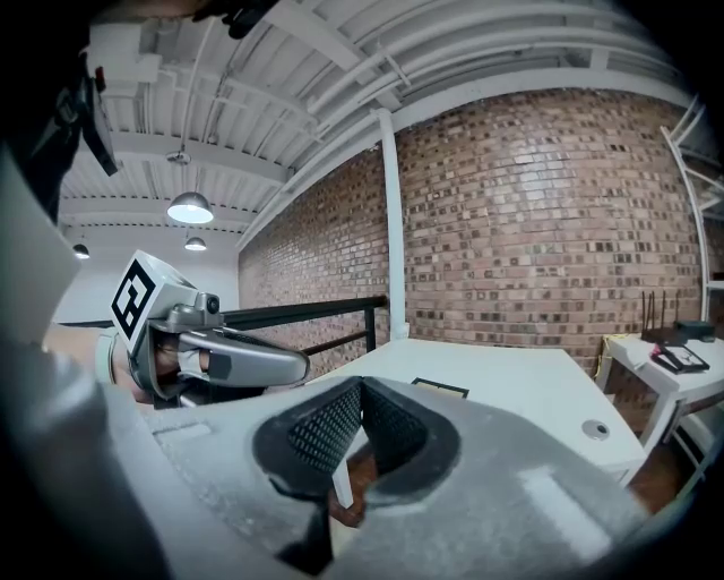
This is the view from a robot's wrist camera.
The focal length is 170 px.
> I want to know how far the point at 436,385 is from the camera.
40.8 centimetres
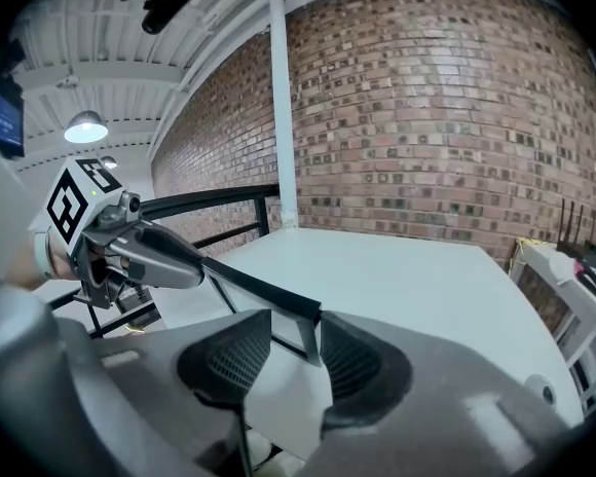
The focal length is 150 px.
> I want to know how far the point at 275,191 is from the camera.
100.0 centimetres
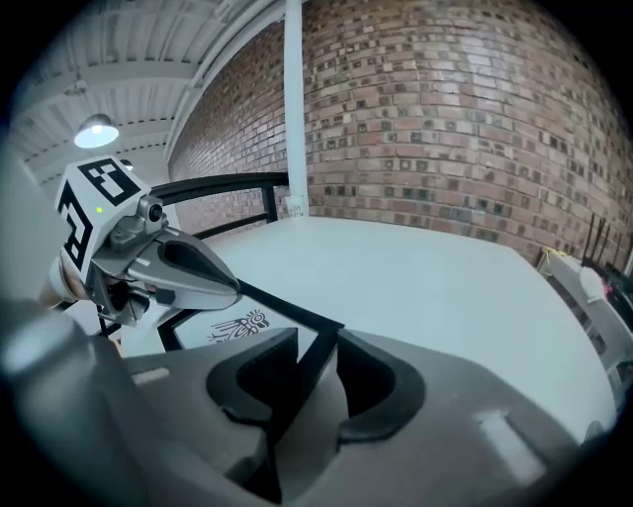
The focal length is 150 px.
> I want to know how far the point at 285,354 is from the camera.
9.0 centimetres
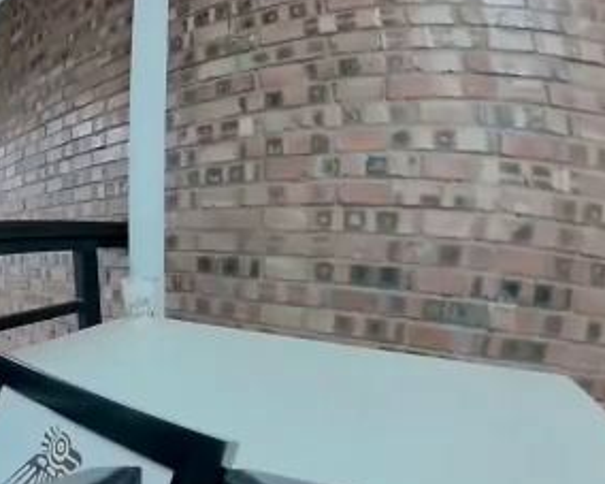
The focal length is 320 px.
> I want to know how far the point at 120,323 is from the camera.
52.4 centimetres
